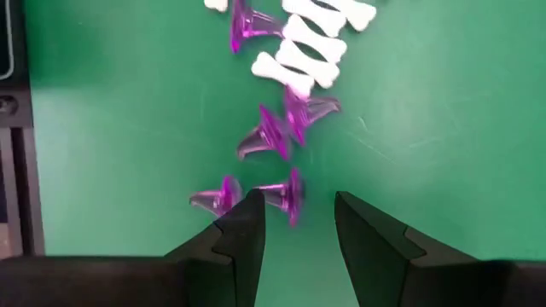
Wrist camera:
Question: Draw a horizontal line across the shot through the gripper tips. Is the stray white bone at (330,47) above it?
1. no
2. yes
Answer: 2

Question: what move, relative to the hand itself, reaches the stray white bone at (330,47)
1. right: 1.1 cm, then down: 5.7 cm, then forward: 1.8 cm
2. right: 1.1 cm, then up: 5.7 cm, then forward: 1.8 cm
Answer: 2

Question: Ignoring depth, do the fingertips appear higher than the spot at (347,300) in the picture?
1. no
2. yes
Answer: 2

